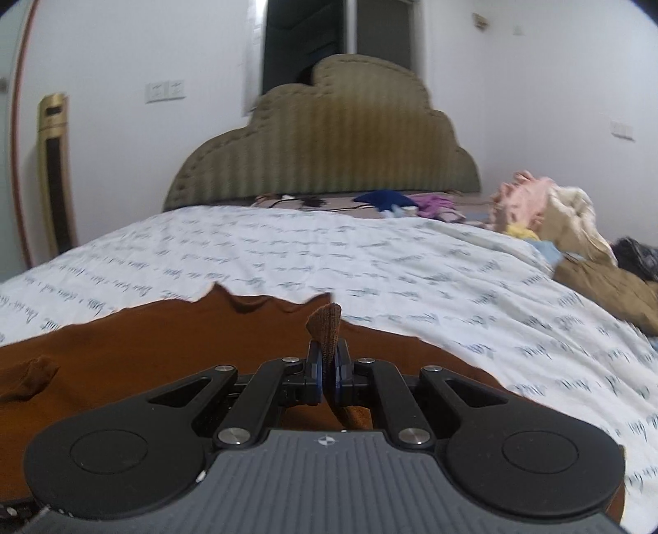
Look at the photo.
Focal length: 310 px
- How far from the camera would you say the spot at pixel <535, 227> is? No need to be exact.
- 830 mm
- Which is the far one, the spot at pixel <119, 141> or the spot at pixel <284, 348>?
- the spot at pixel <119, 141>
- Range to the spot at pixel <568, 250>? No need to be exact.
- 662 mm
